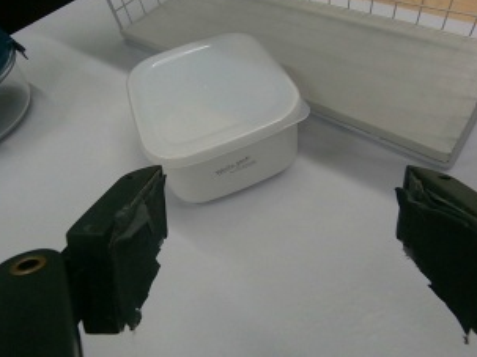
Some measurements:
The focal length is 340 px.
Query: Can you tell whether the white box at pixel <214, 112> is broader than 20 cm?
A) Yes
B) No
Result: B) No
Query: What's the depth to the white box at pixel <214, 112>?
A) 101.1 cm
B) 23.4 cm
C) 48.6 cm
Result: B) 23.4 cm
